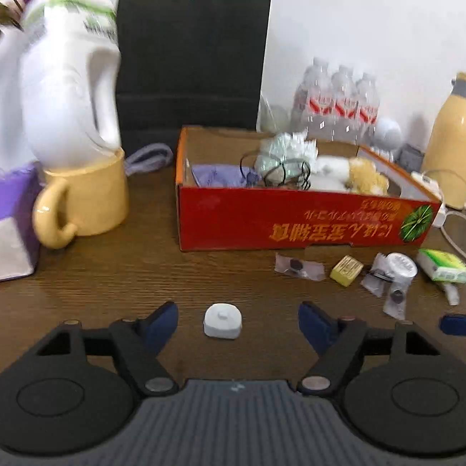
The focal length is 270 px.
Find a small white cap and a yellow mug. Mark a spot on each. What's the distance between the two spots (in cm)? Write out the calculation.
Small white cap: pixel (223, 319), depth ≈ 18.7 cm
Yellow mug: pixel (89, 198), depth ≈ 24.0 cm
Difference across the image ≈ 17.2 cm
Depth difference = 24.0 - 18.7 = 5.3 cm
Total distance = √(difference across the image² + depth difference²) = √(17.2² + 5.3²) = 18.0 cm
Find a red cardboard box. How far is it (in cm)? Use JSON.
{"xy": [215, 217], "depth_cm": 23.8}
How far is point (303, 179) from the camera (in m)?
0.335
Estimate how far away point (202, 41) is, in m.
0.334
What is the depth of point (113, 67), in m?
0.241
